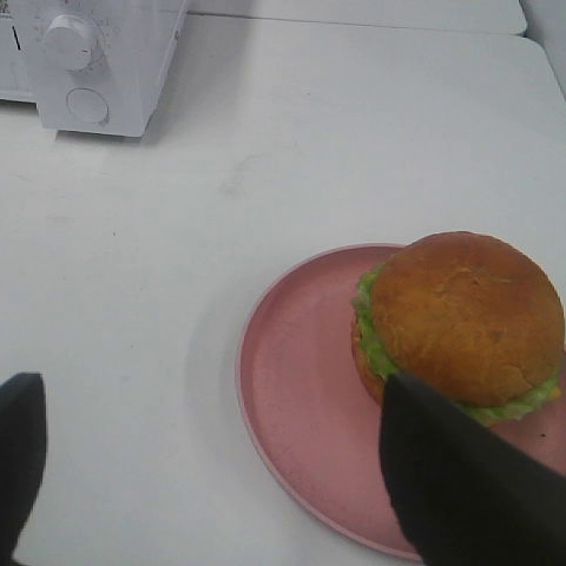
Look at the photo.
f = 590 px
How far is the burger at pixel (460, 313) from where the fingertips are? roughly 22.2 centimeters
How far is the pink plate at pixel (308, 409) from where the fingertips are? roughly 25.5 centimeters
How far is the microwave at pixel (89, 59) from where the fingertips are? roughly 38.5 centimeters
